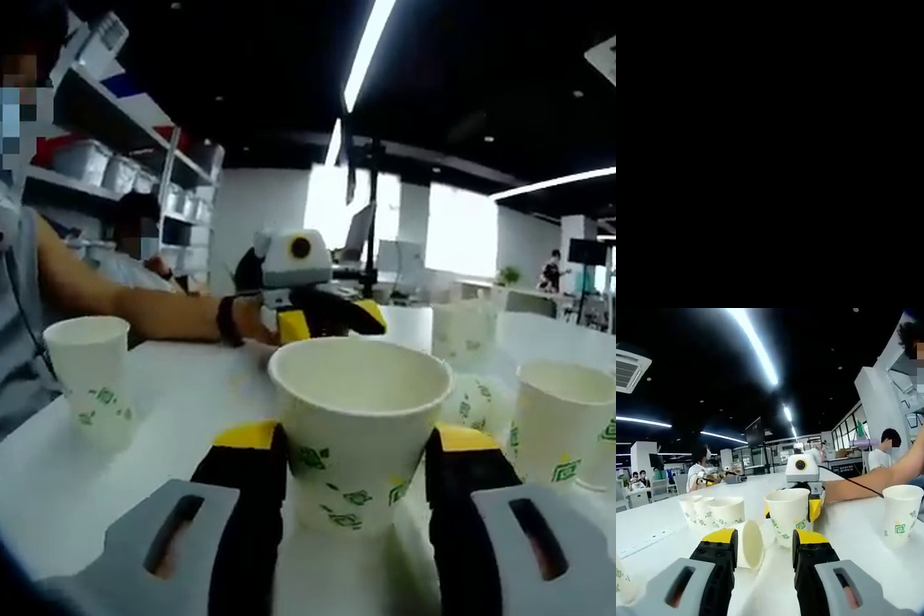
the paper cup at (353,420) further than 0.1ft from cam Yes.
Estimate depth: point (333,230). 14.6ft.
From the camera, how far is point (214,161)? 9.9ft.
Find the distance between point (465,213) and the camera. 14.2ft.
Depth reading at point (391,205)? 14.3ft.
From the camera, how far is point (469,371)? 1.1ft.
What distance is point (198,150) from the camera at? 9.8ft.
